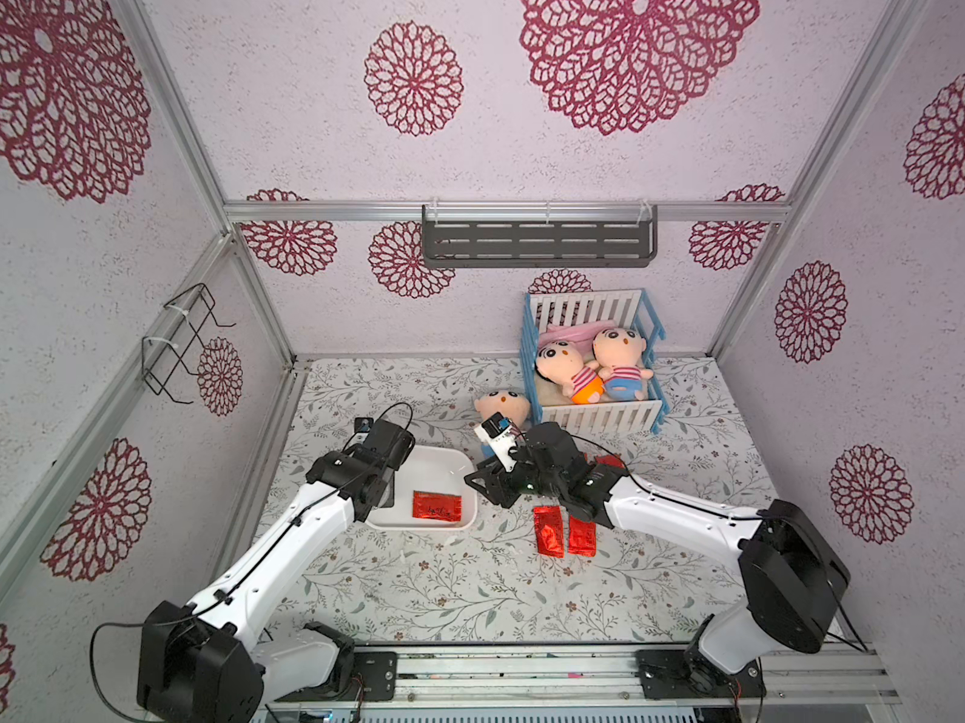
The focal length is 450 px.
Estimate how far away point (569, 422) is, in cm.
103.6
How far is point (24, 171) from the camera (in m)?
0.553
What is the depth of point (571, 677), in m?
0.769
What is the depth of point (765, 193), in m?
0.950
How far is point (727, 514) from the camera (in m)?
0.500
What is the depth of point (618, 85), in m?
0.796
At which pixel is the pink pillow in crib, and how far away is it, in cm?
(581, 334), 113.6 cm
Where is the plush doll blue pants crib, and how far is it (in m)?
(621, 349), 1.027 m
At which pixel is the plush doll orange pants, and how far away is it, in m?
(558, 362), 1.045 m
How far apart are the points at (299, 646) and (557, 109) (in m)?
0.957
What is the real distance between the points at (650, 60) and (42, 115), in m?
0.893
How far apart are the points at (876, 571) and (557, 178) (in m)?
0.926
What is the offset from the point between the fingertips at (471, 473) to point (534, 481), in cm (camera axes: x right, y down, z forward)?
10.2, -0.4, -10.3
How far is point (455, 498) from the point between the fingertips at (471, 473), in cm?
15.4
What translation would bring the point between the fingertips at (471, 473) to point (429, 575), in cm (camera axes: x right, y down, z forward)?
-8.3, 20.6, 5.0
